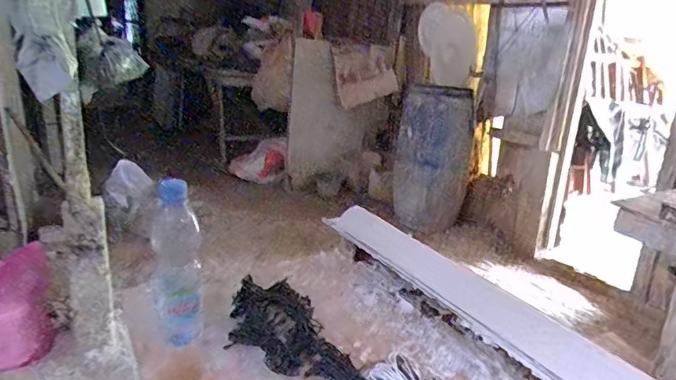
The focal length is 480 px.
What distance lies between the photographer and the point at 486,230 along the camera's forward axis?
2.844m

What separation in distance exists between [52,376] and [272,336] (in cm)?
126.5

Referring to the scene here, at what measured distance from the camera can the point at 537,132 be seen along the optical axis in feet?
8.946

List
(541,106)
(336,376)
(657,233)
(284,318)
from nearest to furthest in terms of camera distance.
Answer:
1. (336,376)
2. (284,318)
3. (657,233)
4. (541,106)

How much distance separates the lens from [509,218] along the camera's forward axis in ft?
9.202

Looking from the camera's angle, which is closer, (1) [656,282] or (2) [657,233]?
(2) [657,233]

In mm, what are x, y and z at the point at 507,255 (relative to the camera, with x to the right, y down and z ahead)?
(960, 369, 2723)

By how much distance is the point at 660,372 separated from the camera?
132.9 centimetres

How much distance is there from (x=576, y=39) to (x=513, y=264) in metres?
1.215

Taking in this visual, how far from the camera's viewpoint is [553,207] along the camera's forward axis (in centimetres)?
262.8

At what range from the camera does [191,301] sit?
2.186 ft

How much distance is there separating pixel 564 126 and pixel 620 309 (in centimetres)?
93.6

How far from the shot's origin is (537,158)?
2.679 metres

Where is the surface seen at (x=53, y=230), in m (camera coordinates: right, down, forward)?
(-1.010, 0.144, 1.711)

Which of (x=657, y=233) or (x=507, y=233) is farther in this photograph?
(x=507, y=233)

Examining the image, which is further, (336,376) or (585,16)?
(585,16)

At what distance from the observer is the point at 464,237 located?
287.5 centimetres

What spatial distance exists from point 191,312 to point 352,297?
284 millimetres

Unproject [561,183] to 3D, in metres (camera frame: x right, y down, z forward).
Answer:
(1.203, -0.034, 2.593)

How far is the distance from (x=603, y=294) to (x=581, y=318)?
0.288 m

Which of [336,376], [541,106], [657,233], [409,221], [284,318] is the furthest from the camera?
[409,221]

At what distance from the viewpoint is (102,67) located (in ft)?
5.417

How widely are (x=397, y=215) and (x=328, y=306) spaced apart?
220.8cm
